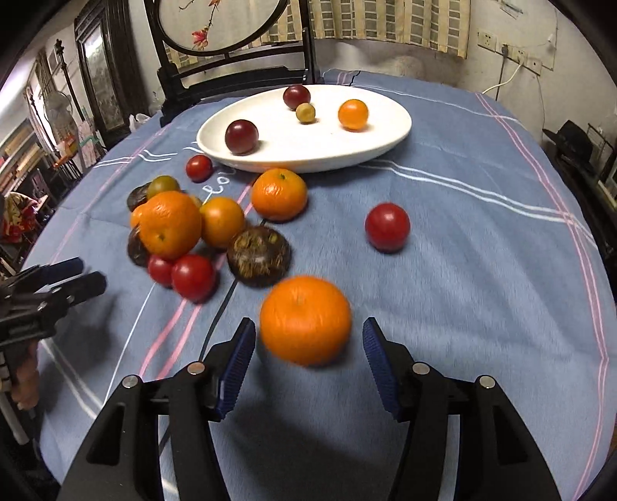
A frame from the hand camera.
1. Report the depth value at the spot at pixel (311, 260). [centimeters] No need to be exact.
Estimated at 16 cm.
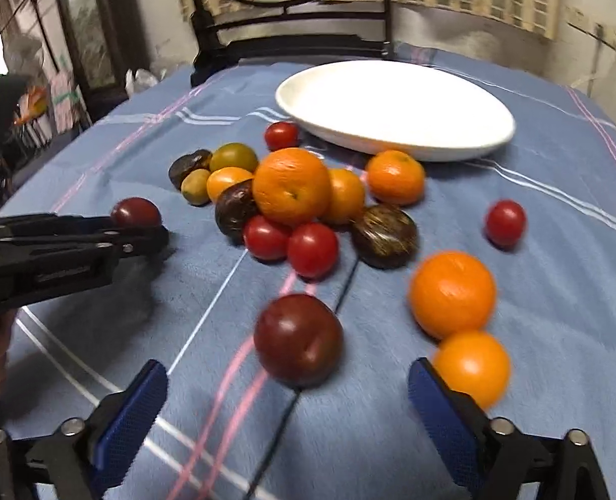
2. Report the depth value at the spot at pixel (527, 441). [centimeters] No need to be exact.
Estimated at 5 cm.
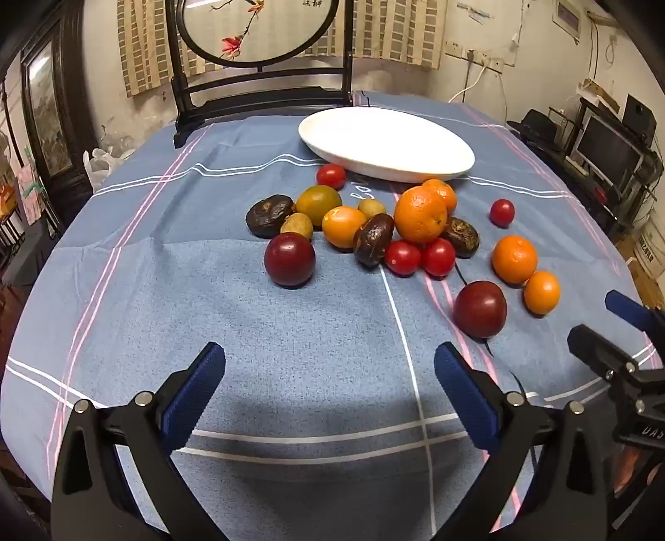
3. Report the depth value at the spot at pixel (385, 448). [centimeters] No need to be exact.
Estimated at 12 cm.
